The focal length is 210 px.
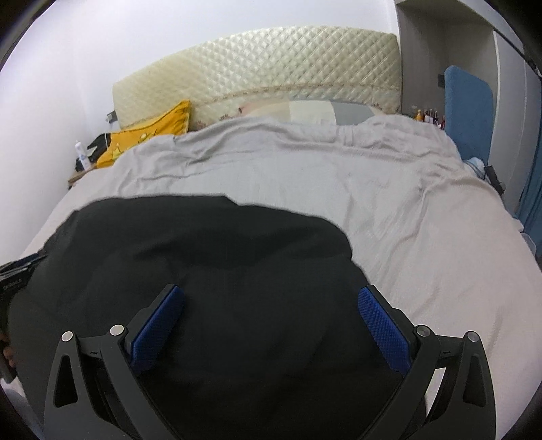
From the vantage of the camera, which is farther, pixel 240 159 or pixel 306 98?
pixel 306 98

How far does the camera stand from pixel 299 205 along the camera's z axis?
367 millimetres

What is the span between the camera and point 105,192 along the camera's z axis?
1.657 feet

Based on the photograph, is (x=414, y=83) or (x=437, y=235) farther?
(x=414, y=83)

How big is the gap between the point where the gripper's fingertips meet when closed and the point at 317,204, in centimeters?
25.6

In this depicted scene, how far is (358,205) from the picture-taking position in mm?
339

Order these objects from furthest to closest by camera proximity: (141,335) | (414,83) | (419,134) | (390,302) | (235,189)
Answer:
1. (414,83)
2. (419,134)
3. (235,189)
4. (390,302)
5. (141,335)

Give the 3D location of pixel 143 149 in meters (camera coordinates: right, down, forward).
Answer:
(-0.449, -0.273, 0.608)

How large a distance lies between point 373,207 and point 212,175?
38.8 centimetres

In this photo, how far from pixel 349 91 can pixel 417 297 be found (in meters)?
1.019

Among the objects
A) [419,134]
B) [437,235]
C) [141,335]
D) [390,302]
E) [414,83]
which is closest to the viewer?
[141,335]

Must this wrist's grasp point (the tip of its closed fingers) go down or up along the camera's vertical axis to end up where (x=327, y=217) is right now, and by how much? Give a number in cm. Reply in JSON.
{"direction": "up", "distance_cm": 5.0}

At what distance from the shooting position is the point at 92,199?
0.506 m

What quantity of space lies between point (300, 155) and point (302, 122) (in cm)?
25.0

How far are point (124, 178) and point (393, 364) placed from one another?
72.8 centimetres

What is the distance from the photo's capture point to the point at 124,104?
3.013ft

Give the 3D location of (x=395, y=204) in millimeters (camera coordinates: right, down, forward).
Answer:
(224, -37, 321)

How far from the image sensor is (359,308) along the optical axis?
11.0 centimetres

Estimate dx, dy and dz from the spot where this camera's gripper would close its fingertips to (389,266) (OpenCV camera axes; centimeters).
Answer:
(15.7, 1.8, 10.7)

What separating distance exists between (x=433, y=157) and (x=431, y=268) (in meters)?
0.425

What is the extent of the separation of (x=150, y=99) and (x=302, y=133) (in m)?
1.002

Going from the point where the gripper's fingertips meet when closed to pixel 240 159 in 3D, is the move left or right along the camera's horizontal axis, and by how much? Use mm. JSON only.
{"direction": "left", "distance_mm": 80}

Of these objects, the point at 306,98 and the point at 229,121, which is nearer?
the point at 229,121

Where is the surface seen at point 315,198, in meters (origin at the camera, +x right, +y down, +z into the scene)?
(0.084, -0.050, 0.375)

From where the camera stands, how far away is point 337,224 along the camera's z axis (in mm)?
316

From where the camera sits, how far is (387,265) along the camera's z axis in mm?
240

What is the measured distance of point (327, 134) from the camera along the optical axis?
53.5 cm
